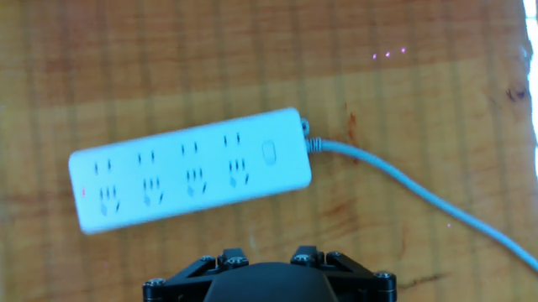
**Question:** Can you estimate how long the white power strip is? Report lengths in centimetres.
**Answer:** About 22.7cm, I think.

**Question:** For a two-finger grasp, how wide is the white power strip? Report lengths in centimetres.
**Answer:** My estimate is 7.9cm.

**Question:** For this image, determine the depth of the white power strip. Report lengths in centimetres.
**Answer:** 36.7cm or so.

